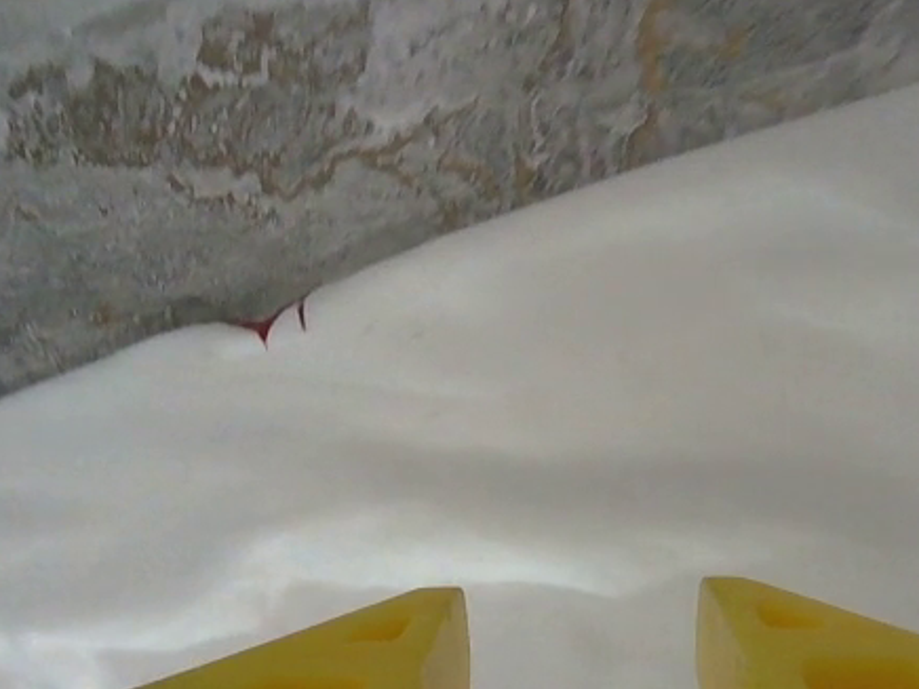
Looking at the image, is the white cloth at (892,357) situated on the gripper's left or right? From the hand's current position, the white cloth at (892,357) is to the right.
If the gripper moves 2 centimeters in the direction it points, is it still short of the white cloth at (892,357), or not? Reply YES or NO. YES
